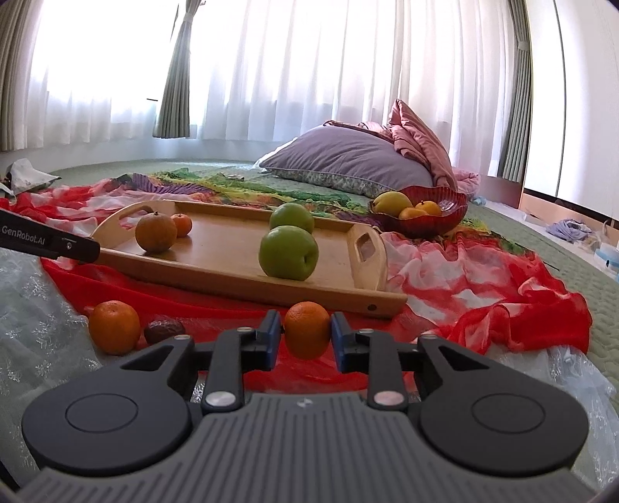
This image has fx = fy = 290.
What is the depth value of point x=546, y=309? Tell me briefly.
About 21.9 centimeters from the camera.
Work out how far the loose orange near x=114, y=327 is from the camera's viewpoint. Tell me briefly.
Estimated at 15.4 centimeters.
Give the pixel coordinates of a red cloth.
x=483, y=286
